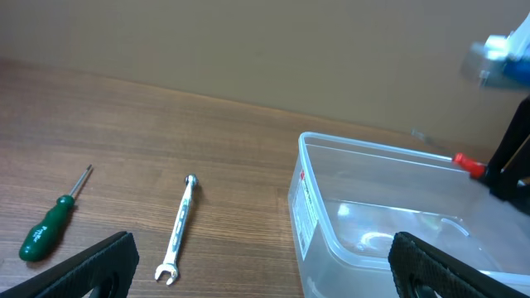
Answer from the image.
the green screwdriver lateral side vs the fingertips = left
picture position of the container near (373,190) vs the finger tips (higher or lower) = higher
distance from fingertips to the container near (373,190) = 32.5 cm
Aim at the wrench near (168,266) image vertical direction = down
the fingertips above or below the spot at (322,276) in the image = above
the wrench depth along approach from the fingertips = 10.3 cm
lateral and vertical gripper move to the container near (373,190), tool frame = right 15.2 cm and down 14.8 cm
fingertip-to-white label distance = 17.1 cm
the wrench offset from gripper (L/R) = left 8.9 cm
